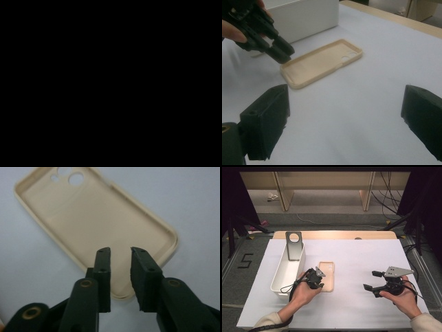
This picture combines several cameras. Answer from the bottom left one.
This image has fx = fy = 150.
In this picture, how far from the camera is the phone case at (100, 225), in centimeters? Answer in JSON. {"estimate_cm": 15}
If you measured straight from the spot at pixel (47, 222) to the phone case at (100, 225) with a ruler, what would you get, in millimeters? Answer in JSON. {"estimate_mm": 59}
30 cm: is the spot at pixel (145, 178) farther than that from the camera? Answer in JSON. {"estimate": false}
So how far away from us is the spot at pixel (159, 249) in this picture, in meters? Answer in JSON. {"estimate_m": 0.14}
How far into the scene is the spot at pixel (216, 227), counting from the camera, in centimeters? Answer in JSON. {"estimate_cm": 14}
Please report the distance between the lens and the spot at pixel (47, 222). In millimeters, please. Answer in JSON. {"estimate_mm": 159}
